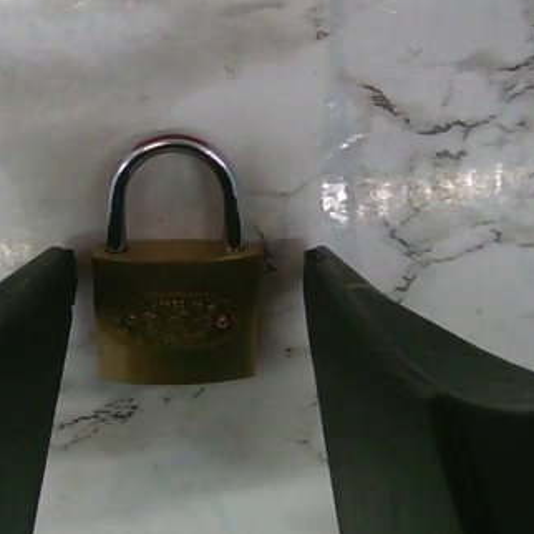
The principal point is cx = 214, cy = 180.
(1) Where is the brass padlock located with respect to the camera? Answer as x, y, z in cm, with axes x right, y up, z backward.
Solution: (-0.9, -2.6, -14.7)
